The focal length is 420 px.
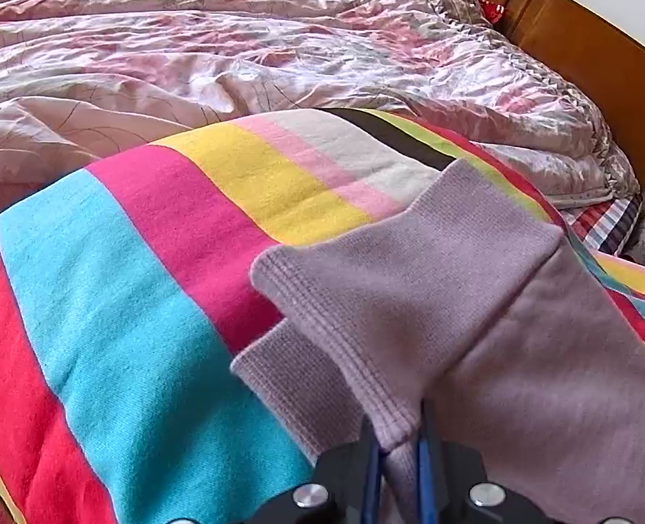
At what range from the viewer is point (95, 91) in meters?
0.381

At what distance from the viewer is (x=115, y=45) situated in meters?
0.624

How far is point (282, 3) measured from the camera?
3.401 feet

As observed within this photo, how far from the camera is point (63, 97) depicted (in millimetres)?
358

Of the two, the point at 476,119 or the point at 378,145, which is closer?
the point at 378,145

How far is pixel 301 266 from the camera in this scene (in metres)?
0.134

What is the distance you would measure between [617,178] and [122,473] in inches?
54.90

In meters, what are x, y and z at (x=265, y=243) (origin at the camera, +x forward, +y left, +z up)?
(0.175, 0.024, 0.008)

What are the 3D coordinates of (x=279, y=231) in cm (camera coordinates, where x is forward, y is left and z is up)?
(18.1, 1.9, 1.3)

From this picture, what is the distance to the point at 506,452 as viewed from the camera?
126 mm

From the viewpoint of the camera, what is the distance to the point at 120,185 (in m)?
0.194

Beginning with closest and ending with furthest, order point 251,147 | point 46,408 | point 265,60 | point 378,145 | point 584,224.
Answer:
point 46,408
point 251,147
point 378,145
point 265,60
point 584,224

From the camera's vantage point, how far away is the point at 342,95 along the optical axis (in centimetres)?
49.9

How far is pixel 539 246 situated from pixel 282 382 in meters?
0.120

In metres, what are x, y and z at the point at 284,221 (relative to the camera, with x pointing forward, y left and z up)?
(0.186, 0.017, 0.018)

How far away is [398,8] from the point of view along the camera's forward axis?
3.886 feet

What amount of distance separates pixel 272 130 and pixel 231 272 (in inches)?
4.86

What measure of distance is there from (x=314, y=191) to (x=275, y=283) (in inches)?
3.45

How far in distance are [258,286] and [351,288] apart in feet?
0.098

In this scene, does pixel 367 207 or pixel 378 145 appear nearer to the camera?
pixel 367 207

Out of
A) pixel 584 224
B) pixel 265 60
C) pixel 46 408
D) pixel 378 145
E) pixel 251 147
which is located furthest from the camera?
pixel 584 224

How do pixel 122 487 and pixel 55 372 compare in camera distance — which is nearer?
pixel 122 487

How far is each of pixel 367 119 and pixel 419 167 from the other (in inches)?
3.35
